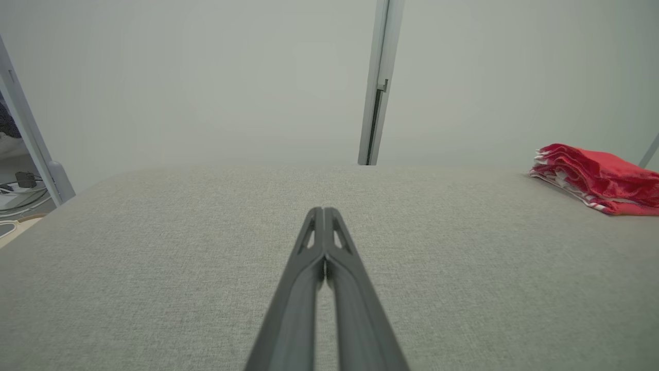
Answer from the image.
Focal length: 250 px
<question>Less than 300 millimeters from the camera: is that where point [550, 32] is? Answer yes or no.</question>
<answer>no</answer>
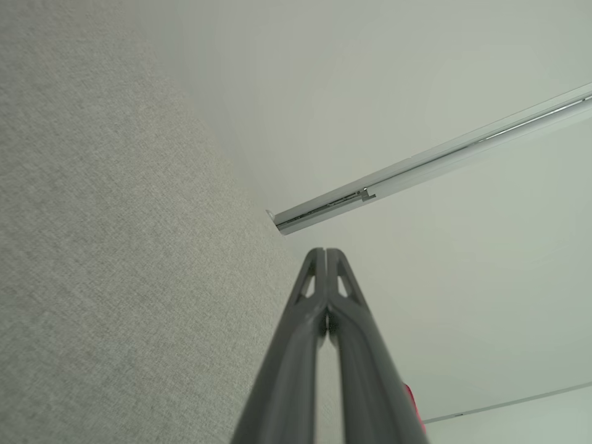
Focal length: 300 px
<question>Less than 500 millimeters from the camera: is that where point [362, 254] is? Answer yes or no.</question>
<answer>no</answer>
